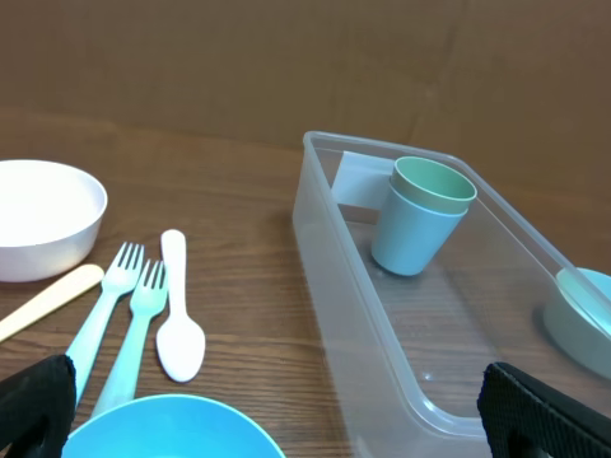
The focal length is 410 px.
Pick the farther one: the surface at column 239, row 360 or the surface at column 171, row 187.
The surface at column 171, row 187

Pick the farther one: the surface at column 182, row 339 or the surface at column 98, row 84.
The surface at column 98, row 84

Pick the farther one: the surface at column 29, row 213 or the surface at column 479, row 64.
The surface at column 479, row 64

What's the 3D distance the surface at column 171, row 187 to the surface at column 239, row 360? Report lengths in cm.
23.9 centimeters

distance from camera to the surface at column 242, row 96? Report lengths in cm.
57.0 centimeters

